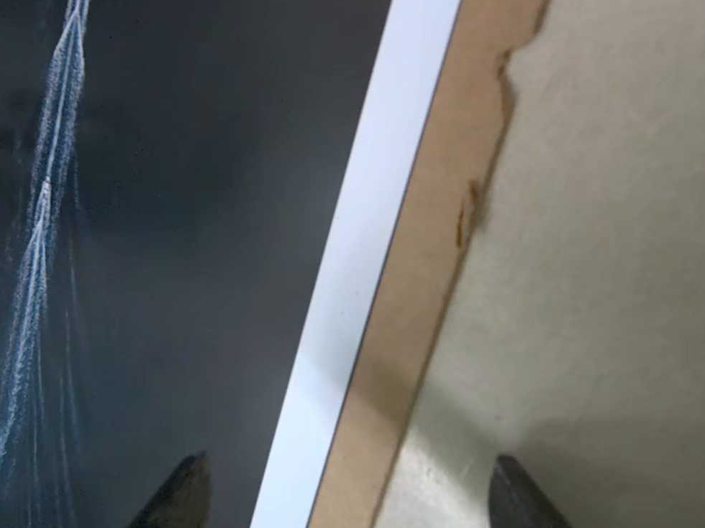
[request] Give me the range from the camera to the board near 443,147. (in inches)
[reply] ~4.1 in.
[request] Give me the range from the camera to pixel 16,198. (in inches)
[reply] ~8.4 in.
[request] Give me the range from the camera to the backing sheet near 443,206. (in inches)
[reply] ~4.2 in.
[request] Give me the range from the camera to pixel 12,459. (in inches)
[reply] ~8.9 in.
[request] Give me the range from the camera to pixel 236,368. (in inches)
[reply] ~5.7 in.
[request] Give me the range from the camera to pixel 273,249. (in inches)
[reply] ~5.2 in.
